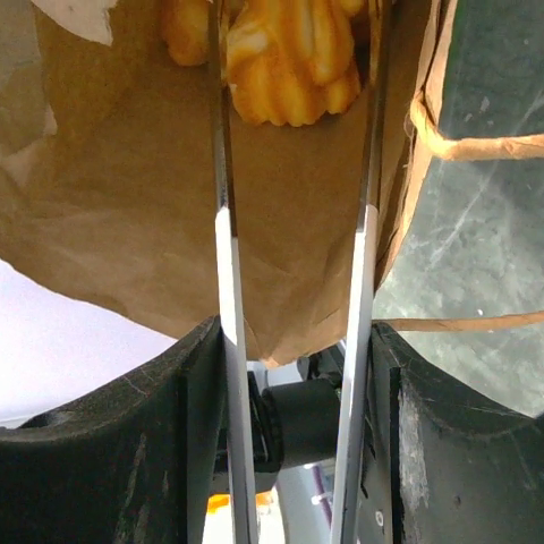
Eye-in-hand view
the brown paper @ (125, 204) lateral offset: 7.7 cm left
end effector to the brown paper @ (125, 204) axial: 7.2 cm
